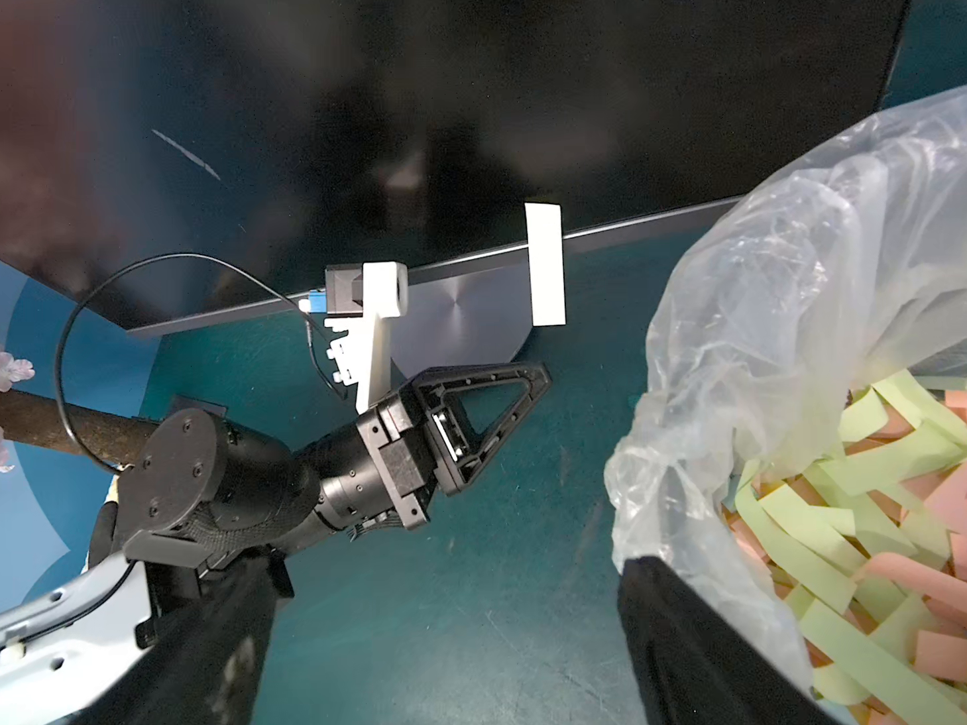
From the fingertips, how far forward (along the gripper axis) is the round brushed grey disc (cm)? Format: JSON
Answer:
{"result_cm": 40.8}
Does the pink sticky note at (947, 655) lie closer than 20 centimeters to the tips of the claw? Format: JSON
Answer:
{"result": false}
Left of the end effector or right of it, where's the round brushed grey disc? Format: JSON
Answer:
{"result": "right"}
